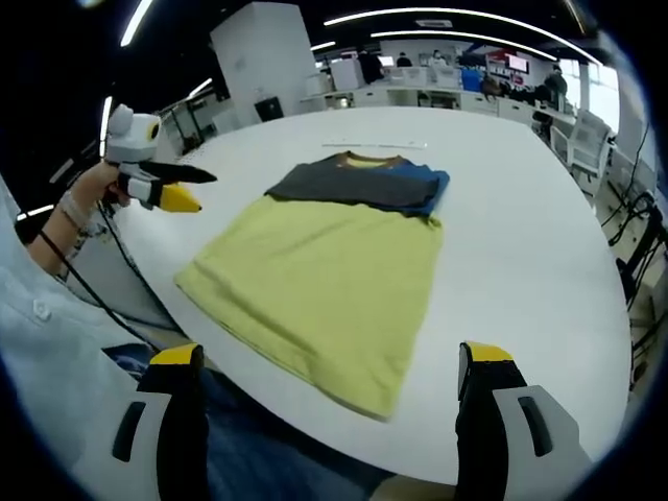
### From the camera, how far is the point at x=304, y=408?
About 157 millimetres.

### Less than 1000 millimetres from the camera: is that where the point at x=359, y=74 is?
No.

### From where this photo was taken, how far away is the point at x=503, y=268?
Depth: 201 millimetres.

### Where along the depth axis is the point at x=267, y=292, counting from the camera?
Somewhere near 256 millimetres.

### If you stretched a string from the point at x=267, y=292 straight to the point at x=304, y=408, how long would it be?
Around 142 millimetres, point to point.

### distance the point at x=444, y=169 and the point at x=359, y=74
Looks like 2476 millimetres.

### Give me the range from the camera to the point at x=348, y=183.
Roughly 392 millimetres.

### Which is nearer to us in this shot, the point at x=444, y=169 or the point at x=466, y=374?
The point at x=466, y=374, by the look of it.

